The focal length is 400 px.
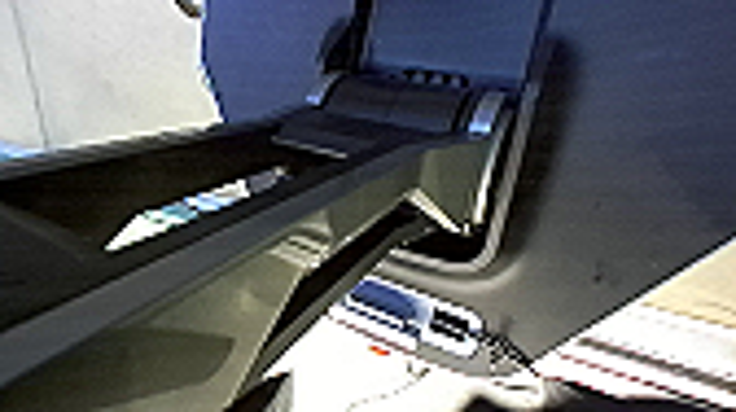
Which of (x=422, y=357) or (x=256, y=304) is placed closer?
(x=256, y=304)

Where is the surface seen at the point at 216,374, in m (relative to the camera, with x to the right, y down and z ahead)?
(-0.047, 0.053, 0.125)

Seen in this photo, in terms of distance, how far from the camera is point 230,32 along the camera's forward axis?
0.52 metres

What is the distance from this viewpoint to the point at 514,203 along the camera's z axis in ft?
1.26

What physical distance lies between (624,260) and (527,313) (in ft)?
0.34

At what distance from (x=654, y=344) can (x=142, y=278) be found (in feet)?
2.54

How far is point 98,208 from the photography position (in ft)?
0.59

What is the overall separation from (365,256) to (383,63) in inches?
11.07

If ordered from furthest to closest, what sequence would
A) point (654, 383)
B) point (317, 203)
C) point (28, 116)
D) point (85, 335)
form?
point (28, 116)
point (654, 383)
point (317, 203)
point (85, 335)

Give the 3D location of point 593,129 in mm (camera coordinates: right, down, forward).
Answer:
(199, -67, 347)

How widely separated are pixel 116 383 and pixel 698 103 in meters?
0.42

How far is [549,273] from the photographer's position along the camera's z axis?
38.7 cm

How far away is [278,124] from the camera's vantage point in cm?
28.0

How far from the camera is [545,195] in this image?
0.37 m

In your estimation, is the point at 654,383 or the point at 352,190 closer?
the point at 352,190

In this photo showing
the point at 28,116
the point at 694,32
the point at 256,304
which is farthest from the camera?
the point at 28,116

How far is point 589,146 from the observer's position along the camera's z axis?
352 mm

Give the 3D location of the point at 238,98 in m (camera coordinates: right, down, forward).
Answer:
(-0.175, -0.146, 0.541)

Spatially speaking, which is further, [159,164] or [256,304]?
[159,164]

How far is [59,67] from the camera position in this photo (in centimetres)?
118.2

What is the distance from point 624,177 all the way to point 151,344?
379mm

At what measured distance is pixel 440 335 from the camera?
45.3cm

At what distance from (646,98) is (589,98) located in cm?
4.2
